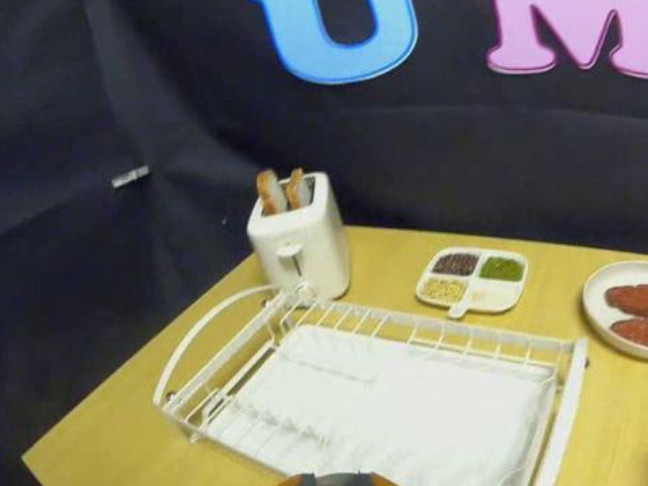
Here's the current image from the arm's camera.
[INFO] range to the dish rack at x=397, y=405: 0.445 m.
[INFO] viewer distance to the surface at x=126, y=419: 0.528 m.
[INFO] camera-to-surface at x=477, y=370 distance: 0.460 m.
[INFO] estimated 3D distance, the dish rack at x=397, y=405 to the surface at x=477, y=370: 0.103 m.
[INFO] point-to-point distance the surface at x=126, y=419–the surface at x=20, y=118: 0.788 m.
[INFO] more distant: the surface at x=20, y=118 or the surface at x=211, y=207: The surface at x=211, y=207.
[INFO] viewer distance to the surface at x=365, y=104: 0.784 m.
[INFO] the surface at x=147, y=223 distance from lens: 1.071 m.
